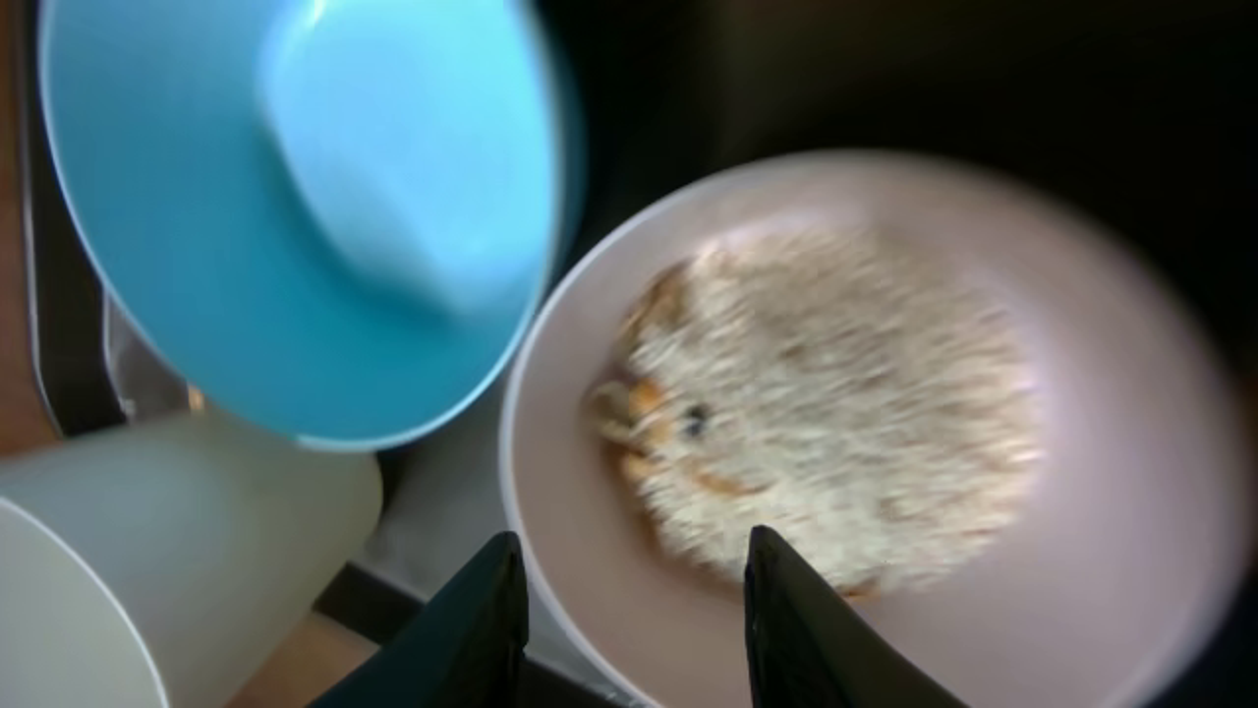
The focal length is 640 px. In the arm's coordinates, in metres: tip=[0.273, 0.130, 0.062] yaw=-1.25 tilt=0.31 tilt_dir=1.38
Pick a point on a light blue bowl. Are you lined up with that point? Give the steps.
Light blue bowl: at (311, 353)
Spot straight below the gripper: (695, 423)
Gap right in the image: about -0.095 m
Gap up in the image: about 0.015 m
Image right, in the arm's axes = (cos(yaw), sin(yaw)) = (cos(-1.25), sin(-1.25)) = (0.315, -0.949)
Image up, in the arm's axes = (-sin(yaw), cos(yaw)) = (0.949, 0.315)
Move = gap right * image right + gap up * image up = -0.095 * (0.315, -0.949) + 0.015 * (0.949, 0.315) = (-0.016, 0.095) m
Target = tip + move = (0.273, 0.130) + (-0.016, 0.095) = (0.257, 0.225) m
Distance to move = sqrt((-0.016)^2 + 0.095^2) = 0.096 m
Lined up (within 0.02 m)? 0.096 >= 0.02, so no
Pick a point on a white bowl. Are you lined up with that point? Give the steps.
White bowl: at (1068, 622)
Spot straight below the gripper: (695, 423)
Gap right in the image: about 0.085 m
Gap up in the image: about -0.035 m
Image right, in the arm's axes = (cos(yaw), sin(yaw)) = (cos(-1.25), sin(-1.25)) = (0.315, -0.949)
Image up, in the arm's axes = (-sin(yaw), cos(yaw)) = (0.949, 0.315)
Move = gap right * image right + gap up * image up = 0.085 * (0.315, -0.949) + (-0.035) * (0.949, 0.315) = (-0.006, -0.092) m
Target = tip + move = (0.273, 0.130) + (-0.006, -0.092) = (0.267, 0.038) m
Distance to move = sqrt((-0.006)^2 + (-0.092)^2) = 0.092 m
Lined up (within 0.02 m)? 0.092 >= 0.02, so no
